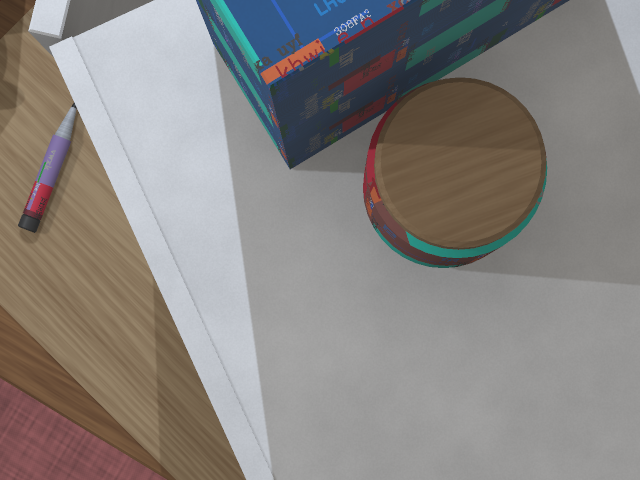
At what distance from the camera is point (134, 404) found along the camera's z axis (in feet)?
3.692

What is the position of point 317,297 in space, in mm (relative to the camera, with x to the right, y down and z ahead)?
(-1, 24, 683)

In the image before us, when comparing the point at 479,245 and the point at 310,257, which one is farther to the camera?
the point at 310,257

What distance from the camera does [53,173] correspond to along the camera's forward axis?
1.124 m

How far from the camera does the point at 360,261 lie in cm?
68.4

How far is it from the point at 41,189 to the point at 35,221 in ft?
0.072

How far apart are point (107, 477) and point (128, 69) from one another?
3.875 feet

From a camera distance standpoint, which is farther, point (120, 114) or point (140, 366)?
point (140, 366)

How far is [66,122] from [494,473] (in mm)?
540

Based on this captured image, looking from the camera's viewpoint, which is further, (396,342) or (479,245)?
(396,342)

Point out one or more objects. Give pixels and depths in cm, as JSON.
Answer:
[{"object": "jar", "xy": [453, 172], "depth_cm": 58.3}]

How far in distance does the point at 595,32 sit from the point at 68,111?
52.5cm

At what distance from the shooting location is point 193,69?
0.689 meters

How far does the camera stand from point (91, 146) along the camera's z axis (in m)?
1.137

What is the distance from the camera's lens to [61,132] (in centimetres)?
112.6

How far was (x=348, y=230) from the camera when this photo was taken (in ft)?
2.245

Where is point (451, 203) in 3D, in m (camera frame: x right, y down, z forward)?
(0.046, -0.013, 0.582)

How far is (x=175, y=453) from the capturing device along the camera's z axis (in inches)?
44.21
